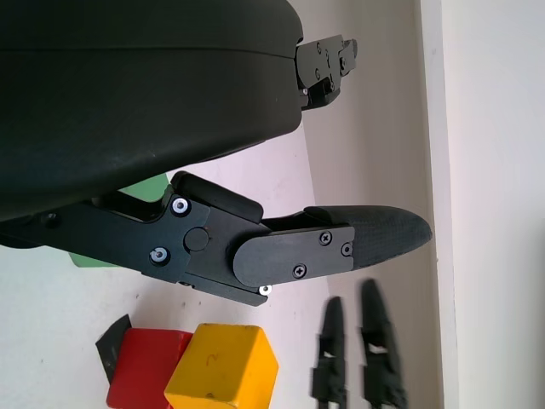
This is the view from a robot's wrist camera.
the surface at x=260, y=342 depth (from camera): 206 mm.
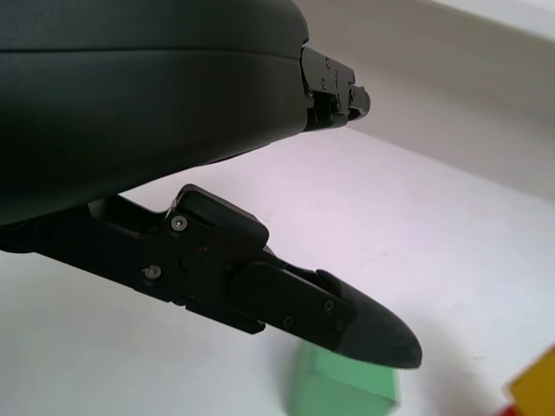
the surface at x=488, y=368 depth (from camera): 246 mm.
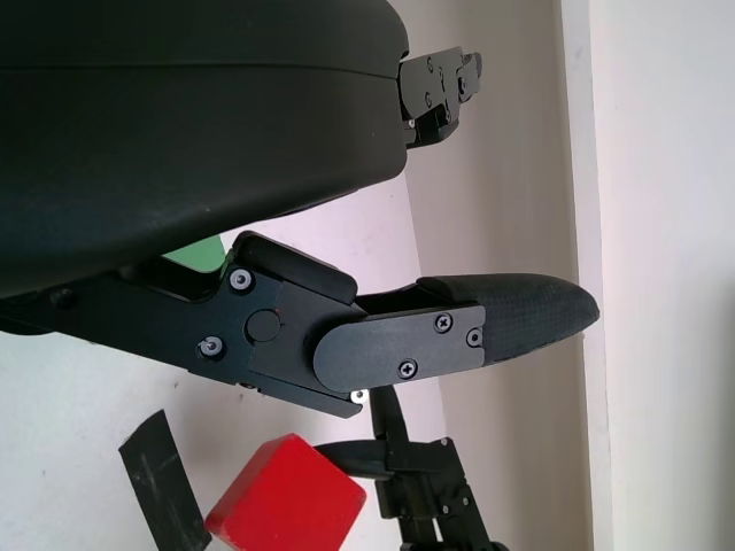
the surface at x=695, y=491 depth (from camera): 510 mm.
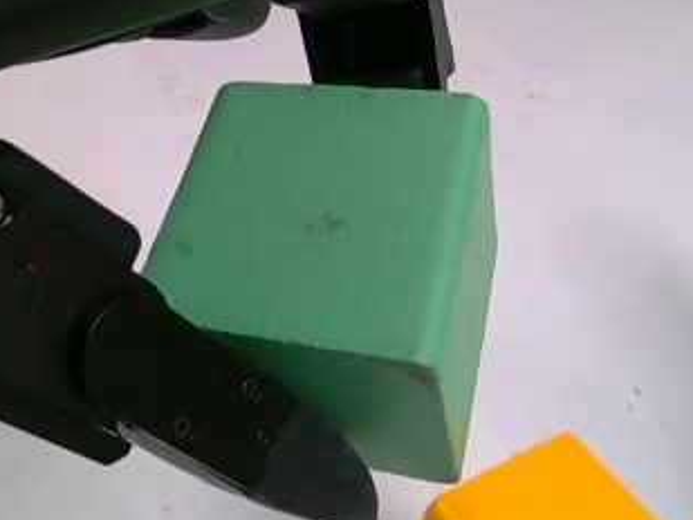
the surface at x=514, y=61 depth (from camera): 498 mm.
